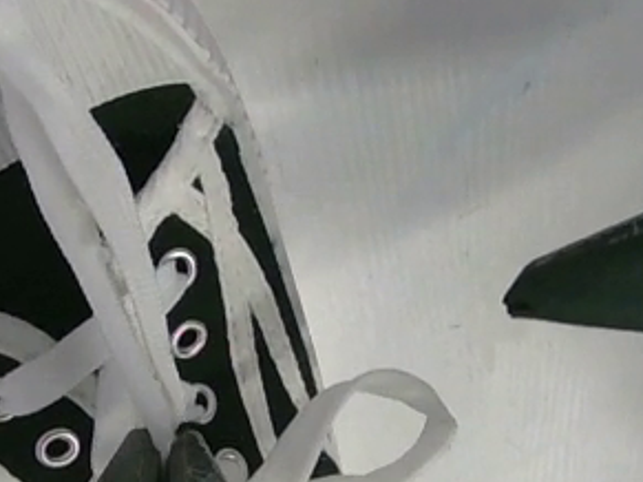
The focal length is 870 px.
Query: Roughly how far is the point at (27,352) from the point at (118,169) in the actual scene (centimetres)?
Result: 4.6
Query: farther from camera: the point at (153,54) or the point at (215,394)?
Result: point at (215,394)
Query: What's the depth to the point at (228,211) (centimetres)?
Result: 17.1
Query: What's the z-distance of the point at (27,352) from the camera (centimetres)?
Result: 15.4
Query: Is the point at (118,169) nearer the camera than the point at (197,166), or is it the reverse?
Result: point at (118,169)
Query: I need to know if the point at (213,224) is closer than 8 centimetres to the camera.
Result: no
